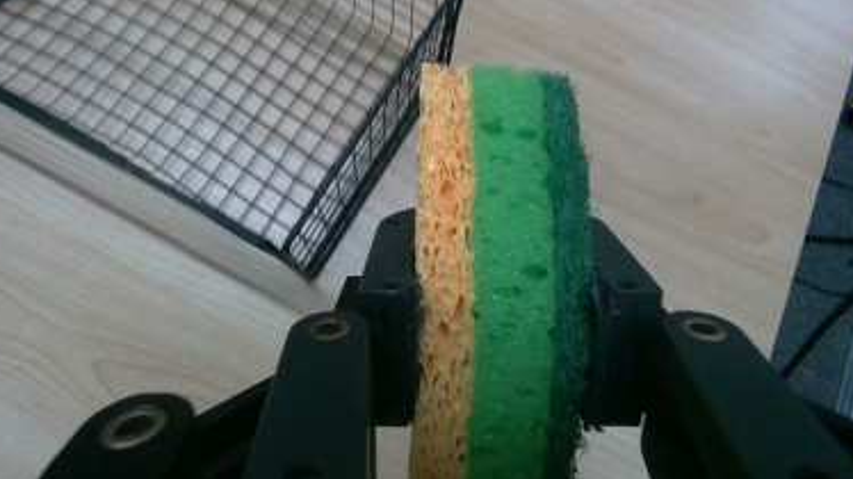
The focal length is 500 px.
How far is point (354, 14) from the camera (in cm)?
29.0
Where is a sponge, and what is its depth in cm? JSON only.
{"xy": [502, 204], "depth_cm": 7.4}
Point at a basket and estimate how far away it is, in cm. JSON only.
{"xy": [213, 60], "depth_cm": 27.2}
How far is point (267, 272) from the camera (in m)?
0.245
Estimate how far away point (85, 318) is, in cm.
23.1
